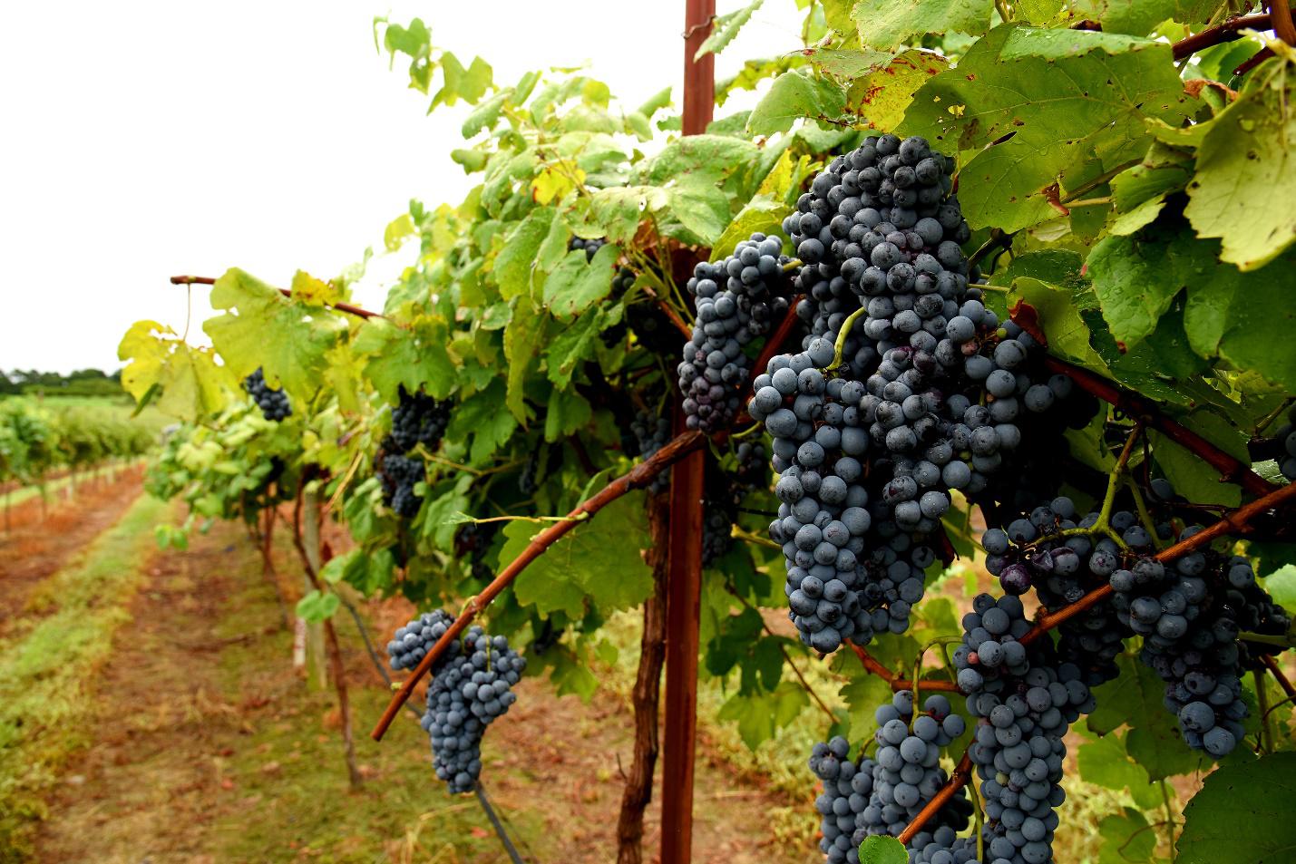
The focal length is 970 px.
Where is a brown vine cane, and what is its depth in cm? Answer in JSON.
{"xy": [538, 550], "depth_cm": 80.3}
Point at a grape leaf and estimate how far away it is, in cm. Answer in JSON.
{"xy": [1045, 115], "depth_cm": 47.6}
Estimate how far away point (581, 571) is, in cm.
89.2
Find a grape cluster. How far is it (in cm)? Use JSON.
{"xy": [728, 329], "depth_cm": 66.0}
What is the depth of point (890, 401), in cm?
50.3
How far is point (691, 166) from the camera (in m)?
0.809
